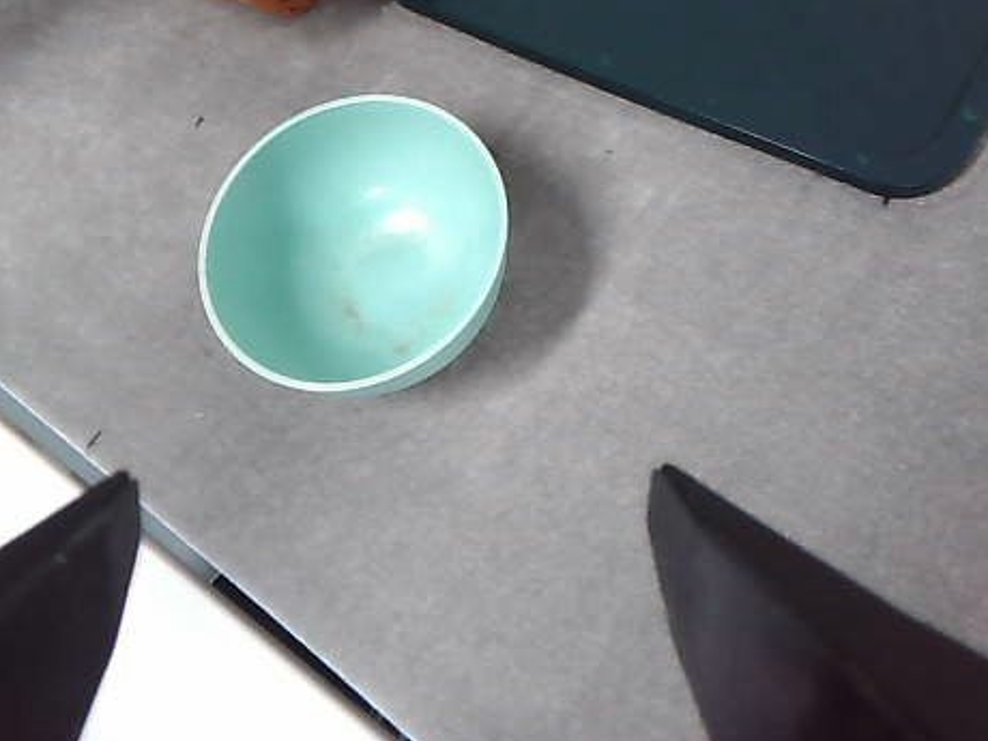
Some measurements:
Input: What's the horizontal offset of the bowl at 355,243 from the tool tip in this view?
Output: 0.017 m left
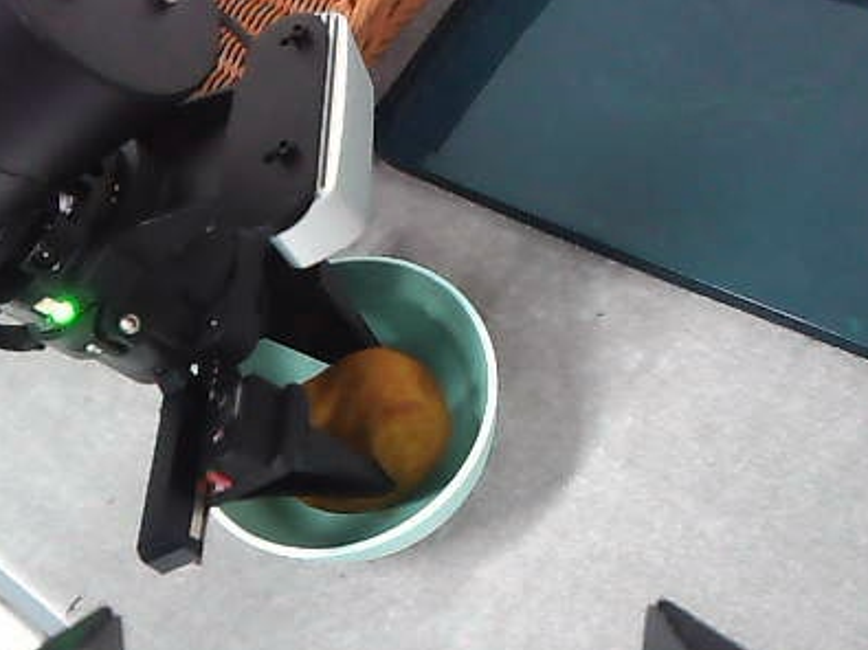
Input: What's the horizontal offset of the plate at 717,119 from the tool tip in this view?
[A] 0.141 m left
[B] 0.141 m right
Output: B
